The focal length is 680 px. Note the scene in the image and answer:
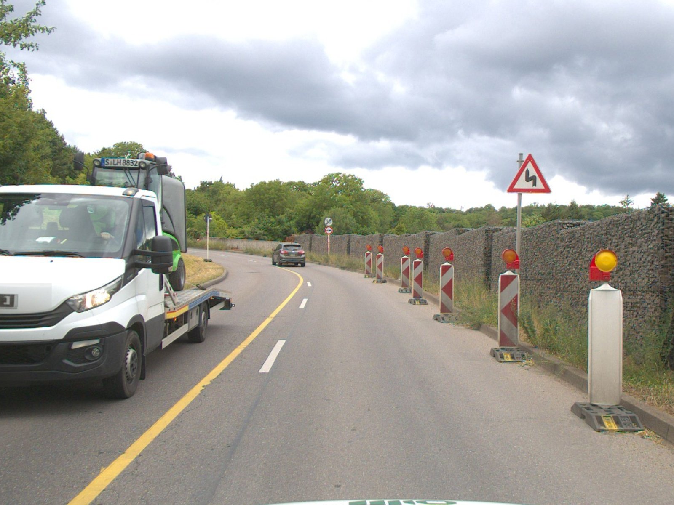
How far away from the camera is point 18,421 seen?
6275 mm

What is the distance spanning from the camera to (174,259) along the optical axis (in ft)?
25.3

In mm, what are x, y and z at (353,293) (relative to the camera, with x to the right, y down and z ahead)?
(566, 1326, 22738)

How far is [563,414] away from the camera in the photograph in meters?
6.52

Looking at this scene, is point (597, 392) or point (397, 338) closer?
point (597, 392)

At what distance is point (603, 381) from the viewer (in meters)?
6.24

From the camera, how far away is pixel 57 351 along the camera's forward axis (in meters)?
6.98

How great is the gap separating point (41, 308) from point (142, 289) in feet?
3.31

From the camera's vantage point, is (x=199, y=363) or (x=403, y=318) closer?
(x=199, y=363)

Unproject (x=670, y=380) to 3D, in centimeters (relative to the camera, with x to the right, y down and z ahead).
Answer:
(367, 134, 733)

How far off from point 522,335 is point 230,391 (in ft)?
18.9

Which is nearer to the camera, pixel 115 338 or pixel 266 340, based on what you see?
pixel 115 338

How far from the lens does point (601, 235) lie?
10164 mm

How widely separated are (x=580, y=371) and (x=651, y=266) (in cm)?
172

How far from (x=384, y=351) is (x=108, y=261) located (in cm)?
456

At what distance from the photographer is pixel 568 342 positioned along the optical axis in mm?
8655

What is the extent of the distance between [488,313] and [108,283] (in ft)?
27.9

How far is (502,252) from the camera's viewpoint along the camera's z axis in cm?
1714

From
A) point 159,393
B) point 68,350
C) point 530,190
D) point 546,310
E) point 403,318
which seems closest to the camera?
point 68,350

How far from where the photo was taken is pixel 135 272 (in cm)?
739

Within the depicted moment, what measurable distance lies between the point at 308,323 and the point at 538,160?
554cm

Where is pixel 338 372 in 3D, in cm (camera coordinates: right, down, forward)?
(1, 144, 860)

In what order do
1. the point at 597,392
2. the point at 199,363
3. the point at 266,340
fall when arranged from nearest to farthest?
1. the point at 597,392
2. the point at 199,363
3. the point at 266,340
